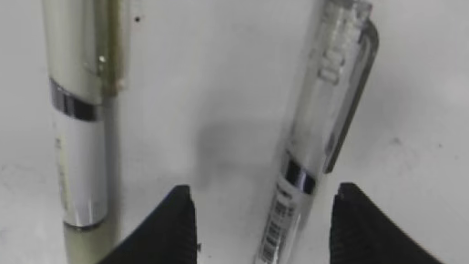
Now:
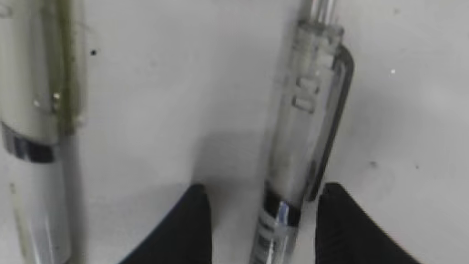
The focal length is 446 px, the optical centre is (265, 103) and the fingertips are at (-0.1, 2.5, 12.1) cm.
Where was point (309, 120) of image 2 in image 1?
[332, 92]
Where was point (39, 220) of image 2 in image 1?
[80, 176]
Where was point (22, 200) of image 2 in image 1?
[66, 155]
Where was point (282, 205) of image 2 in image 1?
[300, 172]
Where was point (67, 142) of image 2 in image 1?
[110, 104]
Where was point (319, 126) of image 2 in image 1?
[341, 97]
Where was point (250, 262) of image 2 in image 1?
[266, 227]
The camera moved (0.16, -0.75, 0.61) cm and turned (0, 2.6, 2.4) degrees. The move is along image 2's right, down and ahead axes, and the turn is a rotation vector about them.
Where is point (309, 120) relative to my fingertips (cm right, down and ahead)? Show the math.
Match in image 1: (332, 92)
Lens distortion: small
With the camera's turn undone = (332, 92) rotated by (0, -2.6, -2.4) degrees = (311, 90)
Disparity in y = 90 − 120 = -30 px
Pixels from centre = 90 − 103 = -13 px
Depth = (focal length × move down − pixels from centre × move ahead) ÷ disparity = (446 × (-0.75) − (-13) × 0.61) ÷ (-30) = (-334.5 − (-7.93)) ÷ (-30) = -326.57 ÷ (-30) = 10.9 cm
Right of the camera = (x − centre x) × depth ÷ focal length = (309 − 265) × 10.9 ÷ 446 = 1.1 cm
Down from the camera = (y − centre y) × depth ÷ focal length = (120 − 103) × 10.9 ÷ 446 = 0.4 cm
From the fingertips = (right, down, depth) − fingertips = (1.1, 0.4, 10.9) − (-0.1, 2.5, 12.1) = (1.2, -2.1, -1.2) cm
Between the fingers? no
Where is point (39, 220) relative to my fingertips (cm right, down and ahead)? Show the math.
Match in image 1: (80, 176)
Lens distortion: small
With the camera's turn undone = (80, 176) rotated by (0, -2.6, -2.4) degrees = (59, 186)
Disparity in y = 186 − 220 = -34 px
Pixels from centre = 186 − 103 = 83 px
Depth = (focal length × move down − pixels from centre × move ahead) ÷ disparity = (446 × (-0.75) − 83 × 0.61) ÷ (-34) = (-334.5 − 50.63) ÷ (-34) = -385.13 ÷ (-34) = 11.3 cm
Right of the camera = (x − centre x) × depth ÷ focal length = (39 − 265) × 11.3 ÷ 446 = -5.7 cm
Down from the camera = (y − centre y) × depth ÷ focal length = (220 − 103) × 11.3 ÷ 446 = 3.0 cm
From the fingertips = (right, down, depth) − fingertips = (-5.7, 3.0, 11.3) − (-0.1, 2.5, 12.1) = (-5.6, 0.5, -0.8) cm
Between the fingers? no
